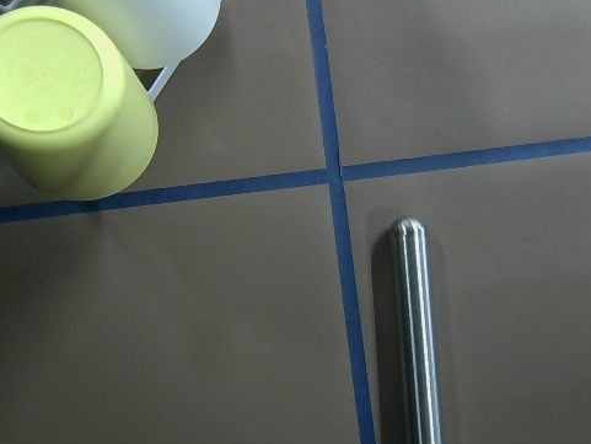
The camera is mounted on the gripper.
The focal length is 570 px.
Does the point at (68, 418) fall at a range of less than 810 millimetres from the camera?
Yes

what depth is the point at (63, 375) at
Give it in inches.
14.7 inches

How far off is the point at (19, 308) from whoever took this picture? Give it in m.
0.374 metres

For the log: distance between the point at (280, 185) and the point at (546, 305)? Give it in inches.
7.4 inches

